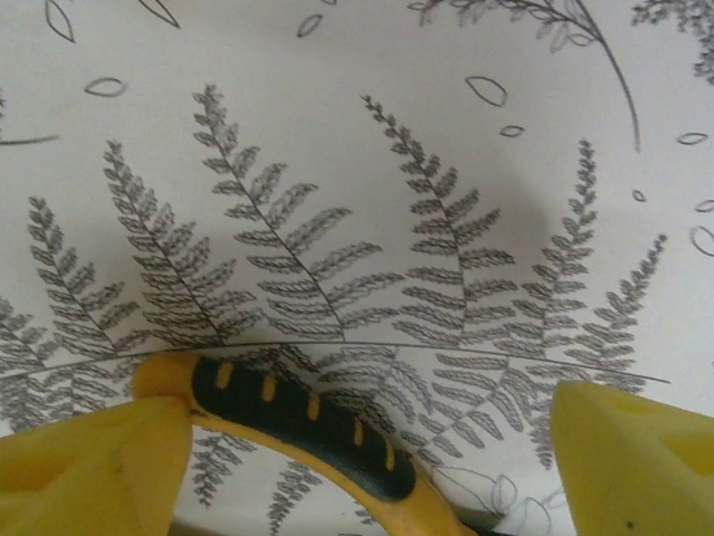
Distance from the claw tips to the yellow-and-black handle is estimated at 2.6 cm.
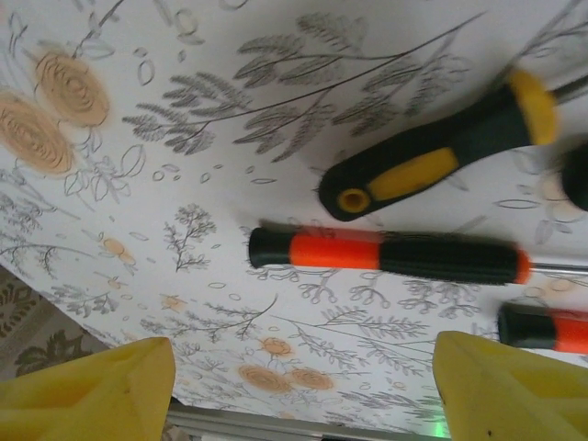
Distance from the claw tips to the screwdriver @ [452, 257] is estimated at 5.8 cm.
